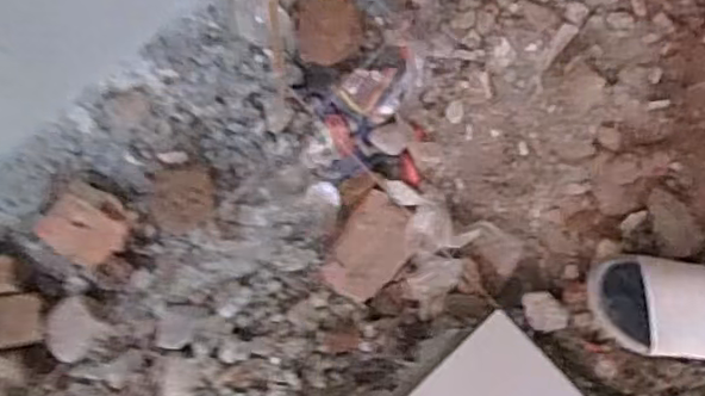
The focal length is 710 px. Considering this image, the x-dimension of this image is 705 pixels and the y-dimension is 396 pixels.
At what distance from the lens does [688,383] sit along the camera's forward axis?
836mm

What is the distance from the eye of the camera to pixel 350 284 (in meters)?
0.859

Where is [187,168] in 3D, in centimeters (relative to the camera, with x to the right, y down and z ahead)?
(-20.8, -3.7, 90.0)

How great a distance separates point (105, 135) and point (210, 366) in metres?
0.317

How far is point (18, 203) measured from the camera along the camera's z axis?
887mm

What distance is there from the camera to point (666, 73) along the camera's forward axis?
92.1 centimetres

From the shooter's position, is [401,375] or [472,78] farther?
[472,78]

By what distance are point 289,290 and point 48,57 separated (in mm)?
384

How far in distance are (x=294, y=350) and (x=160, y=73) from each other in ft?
1.287

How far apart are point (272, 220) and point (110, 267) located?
8.32 inches

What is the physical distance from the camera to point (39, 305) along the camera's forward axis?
0.885m

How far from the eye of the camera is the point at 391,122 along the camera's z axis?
0.911m

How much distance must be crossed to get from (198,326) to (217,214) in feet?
0.450

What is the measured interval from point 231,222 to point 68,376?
271 millimetres

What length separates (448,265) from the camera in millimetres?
863

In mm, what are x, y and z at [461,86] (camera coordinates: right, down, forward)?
(140, -143, 918)

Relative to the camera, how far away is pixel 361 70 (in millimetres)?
912

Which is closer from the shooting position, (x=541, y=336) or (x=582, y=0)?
(x=541, y=336)

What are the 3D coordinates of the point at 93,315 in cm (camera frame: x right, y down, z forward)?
(-32.1, 14.5, 88.5)

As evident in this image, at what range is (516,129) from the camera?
91.5cm
